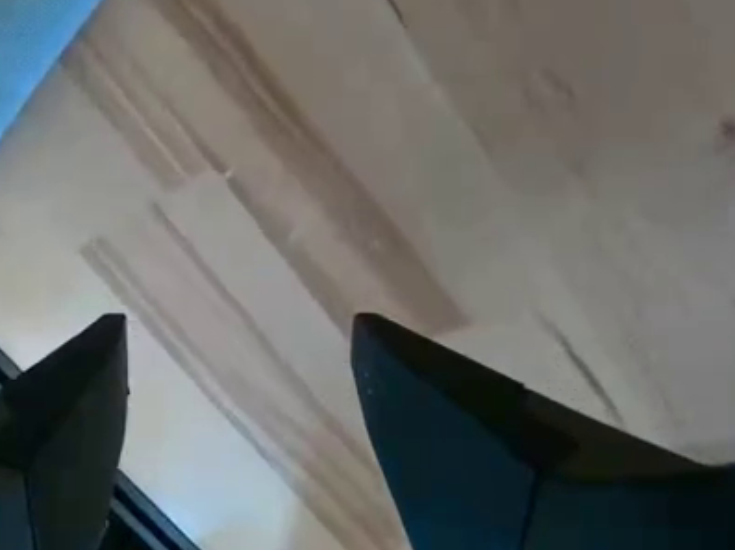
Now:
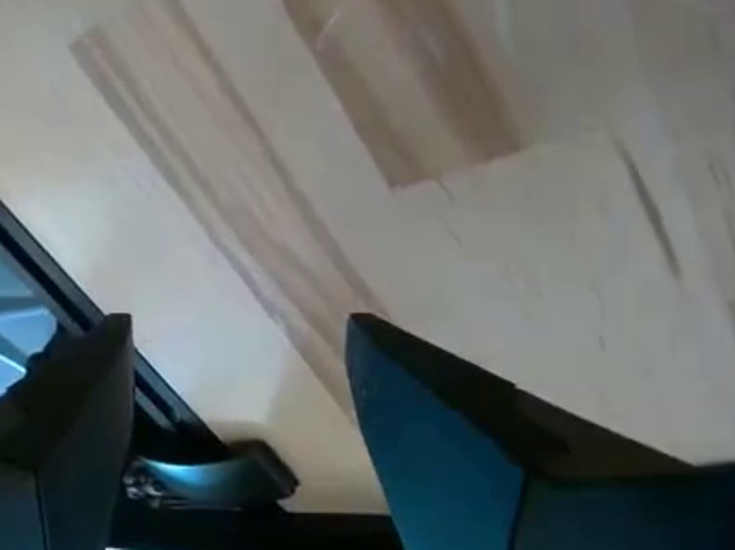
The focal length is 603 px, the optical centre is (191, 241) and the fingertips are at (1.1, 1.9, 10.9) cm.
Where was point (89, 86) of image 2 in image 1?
[97, 278]
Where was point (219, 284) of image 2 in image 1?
[221, 438]
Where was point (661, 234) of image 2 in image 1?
[600, 391]
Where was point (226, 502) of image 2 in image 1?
out of view
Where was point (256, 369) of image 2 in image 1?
[262, 517]
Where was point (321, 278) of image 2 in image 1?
[312, 433]
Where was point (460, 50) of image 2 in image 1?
[402, 251]
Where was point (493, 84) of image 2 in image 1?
[433, 275]
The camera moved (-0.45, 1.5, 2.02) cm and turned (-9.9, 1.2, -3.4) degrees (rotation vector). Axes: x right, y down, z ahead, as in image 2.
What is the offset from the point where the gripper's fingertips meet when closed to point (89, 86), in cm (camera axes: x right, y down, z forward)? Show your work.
Same point in image 1: (97, 278)
Lens distortion: small
With the camera's turn undone = (97, 278) rotated by (9.9, -1.2, 3.4) degrees = (85, 167)
Disparity in y = 167 - 86 = 81 px
Pixels from centre = 167 - 241 = -74 px
Depth = (focal length * move down - pixels from centre * move ahead) / disparity = (603 * 1.5 - (-74) * 2.02) / 81 = (904.5 - (-149.48)) / 81 = 1053.98 / 81 = 13.0 cm
Right of the camera = (x - centre x) * depth / focal length = (89 - 191) * 13.0 / 603 = -2.2 cm
Down from the camera = (y - centre y) * depth / focal length = (86 - 241) * 13.0 / 603 = -3.3 cm
From the fingertips = (right, down, depth) - fingertips = (-2.2, -3.3, 13.0) - (1.1, 1.9, 10.9) = (-3.3, -5.2, 2.1) cm
Would closing now pinch that exact spot? no
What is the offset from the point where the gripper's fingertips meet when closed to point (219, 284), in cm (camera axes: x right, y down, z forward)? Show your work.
Same point in image 1: (221, 438)
Lens distortion: small
With the camera's turn undone = (221, 438) rotated by (9.9, -1.2, 3.4) degrees = (199, 329)
Disparity in y = 329 - 284 = 45 px
Pixels from centre = 329 - 241 = 88 px
Depth = (focal length * move down - pixels from centre * move ahead) / disparity = (603 * 1.5 - 88 * 2.02) / 45 = (904.5 - 177.76) / 45 = 726.74 / 45 = 16.1 cm
Right of the camera = (x - centre x) * depth / focal length = (219 - 191) * 16.1 / 603 = 0.7 cm
Down from the camera = (y - centre y) * depth / focal length = (284 - 241) * 16.1 / 603 = 1.1 cm
From the fingertips = (right, down, depth) - fingertips = (0.7, 1.1, 16.1) - (1.1, 1.9, 10.9) = (-0.4, -0.8, 5.2) cm
Would closing now pinch that exact spot? no
